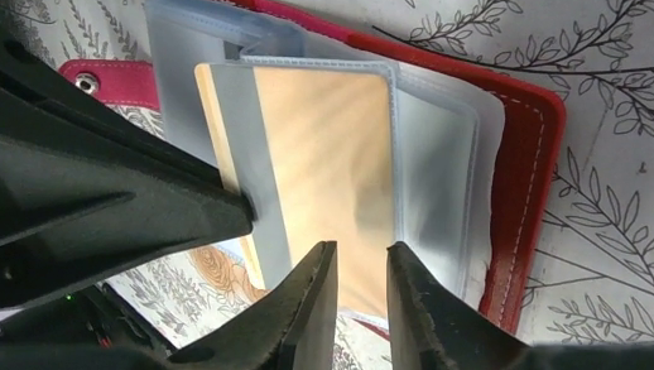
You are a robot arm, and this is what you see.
depth from camera for pixel [288, 302]
[centimetres] -> approximately 9.8 centimeters
Which one is deeper in the image, pixel [106, 118] or pixel [494, 232]? -> pixel [106, 118]
In this picture, how far from the camera is pixel [289, 183] (centimetres)? -> approximately 16.0 centimeters
What's the depth of pixel [100, 225] in this frame (centimetres)? -> approximately 16.8 centimeters
Estimate the camera's range to pixel [27, 239]. [centimetres] -> approximately 17.0 centimeters
How much distance lies between pixel [100, 225] and pixel [361, 248], point to point (centimetres)? -> approximately 7.9 centimeters
Distance of pixel [106, 118] relative to pixel [494, 232] (centimetres)? -> approximately 11.4 centimeters
